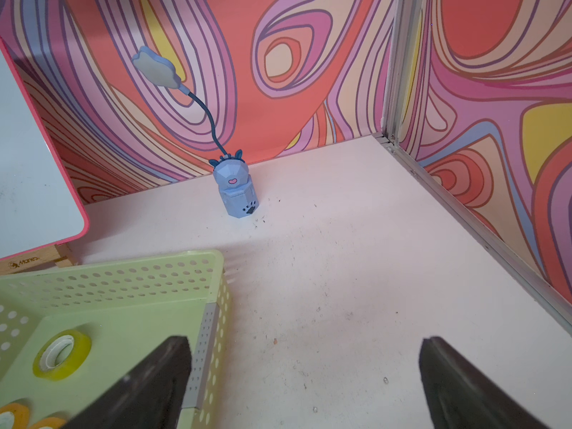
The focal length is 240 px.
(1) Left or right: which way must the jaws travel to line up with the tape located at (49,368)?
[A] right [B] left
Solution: [B] left
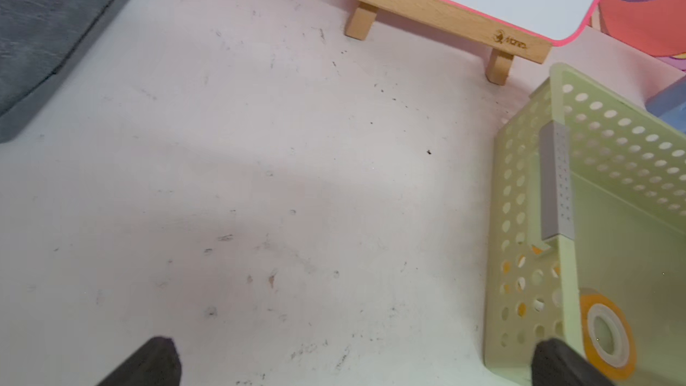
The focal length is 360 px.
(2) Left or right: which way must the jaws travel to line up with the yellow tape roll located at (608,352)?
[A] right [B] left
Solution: [A] right
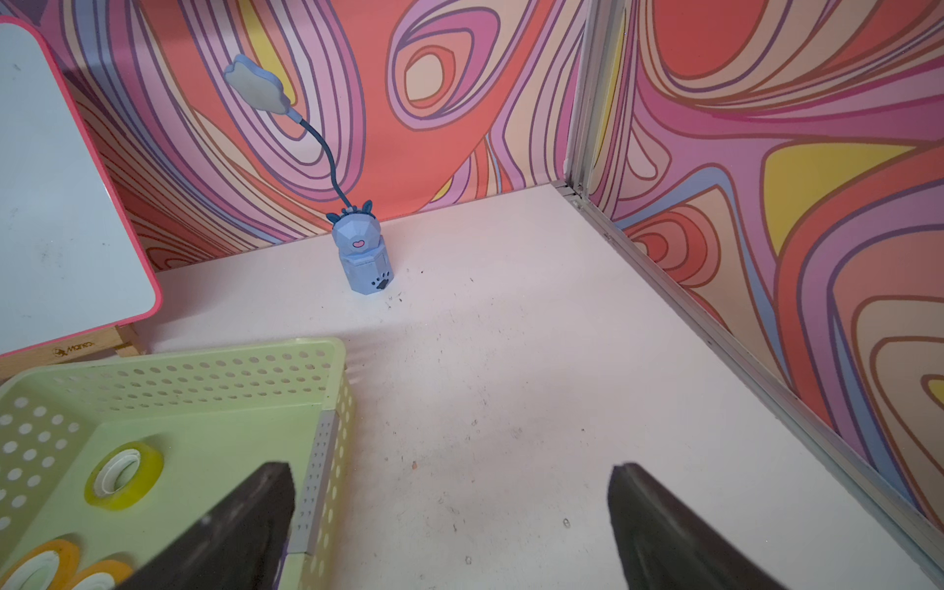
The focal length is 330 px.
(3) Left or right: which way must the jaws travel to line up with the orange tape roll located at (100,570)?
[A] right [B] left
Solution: [B] left
